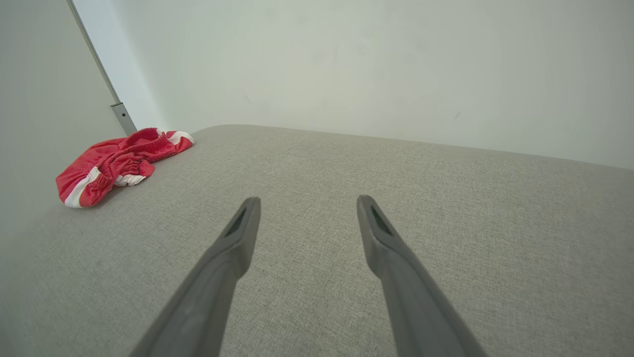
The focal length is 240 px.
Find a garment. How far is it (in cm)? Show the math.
Location: (116, 163)
Edge pixels: (58, 192), (182, 131)
Apparent span = sqrt((182 - 58)**2 + (192 - 131)**2) = 138 px
True span ~ 21.6 cm
Distance = focal length * true span / apparent span = 240 * 21.6 / 138 = 37.6 cm
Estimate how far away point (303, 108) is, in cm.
66.3
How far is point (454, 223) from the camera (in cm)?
21.7
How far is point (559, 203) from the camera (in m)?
0.223
